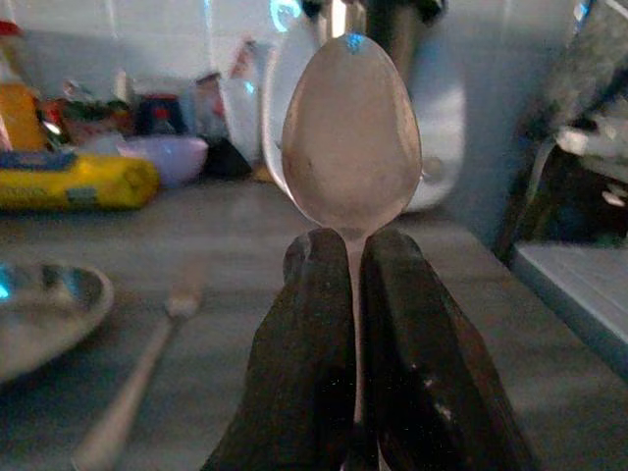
> Please report the distance between the lens and the surface at (92, 98).
64.4 centimeters.
> What's the distance to the surface at (61, 316) from the camera position?
28.5 centimeters.
> Quick one: depth of the surface at (365, 252)?
9.1 centimeters.
> What's the 3D distance the surface at (212, 413) to the surface at (92, 98)?
60.3 centimeters.
> Which has the lower depth value, the surface at (618, 91) or the surface at (408, 247)?
The surface at (408, 247).
> Quick one: depth of the surface at (212, 413)?
22.3 centimeters.
> Tell me the distance between the surface at (61, 316) and the surface at (618, 91).
73.4 centimeters.
> Distance of the surface at (141, 230) from the lens?
45.8 centimeters.
